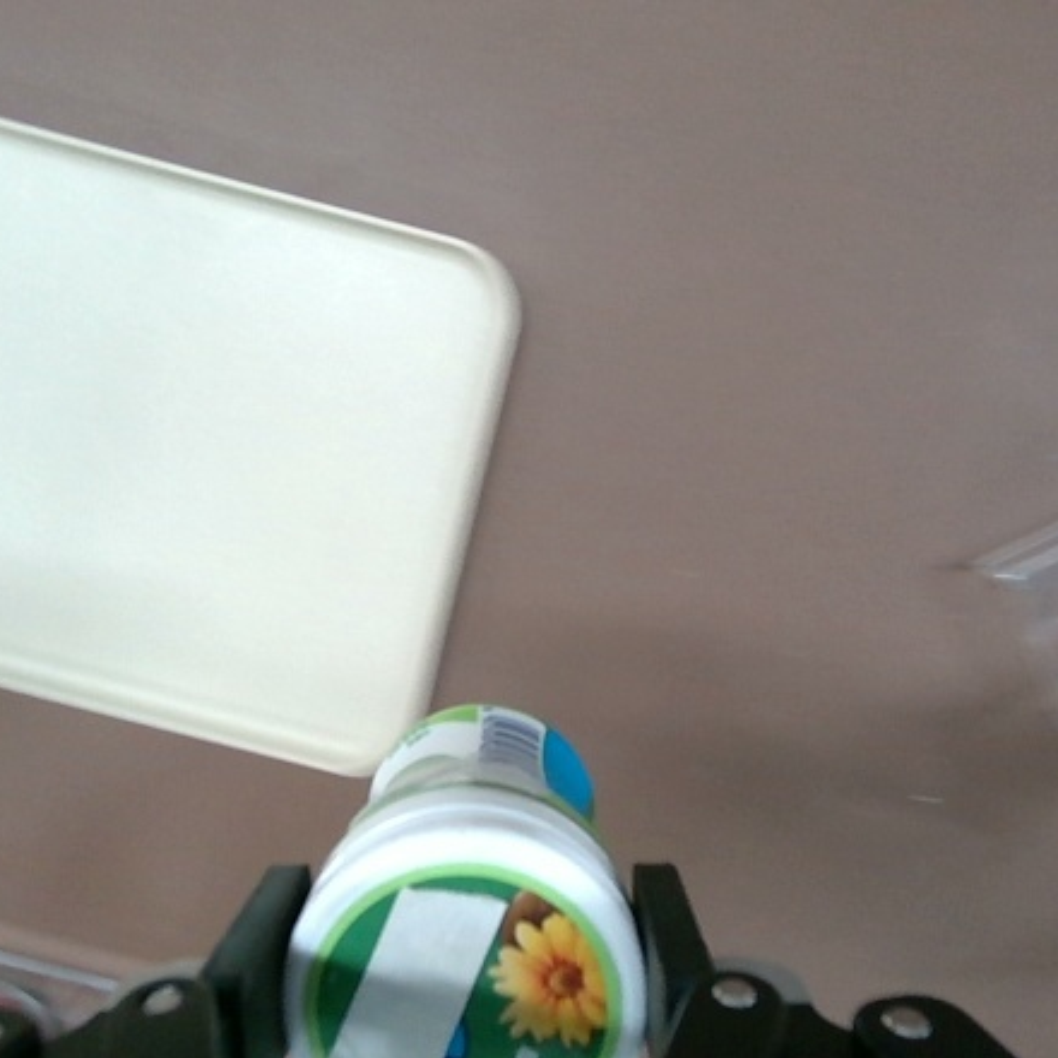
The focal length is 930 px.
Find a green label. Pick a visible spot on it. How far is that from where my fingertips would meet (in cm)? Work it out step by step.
Where the fingertips would meet: pixel (474, 897), depth ~ 15.5 cm
Green label: pixel (535, 1035), depth ~ 13.3 cm
Ahead = object depth - fingertip depth = 13.3 - 15.5 = -2.2 cm
Right of the fingertips ~ 1.0 cm
Down from the fingertips ~ 1.3 cm
Total distance = sqrt(ahead**2 + right**2 + down**2) = sqrt((-2.2)**2 + 1.0**2 + 1.3**2) = 2.7 cm
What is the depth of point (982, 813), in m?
0.480
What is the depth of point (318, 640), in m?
0.470
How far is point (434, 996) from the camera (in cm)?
13.2
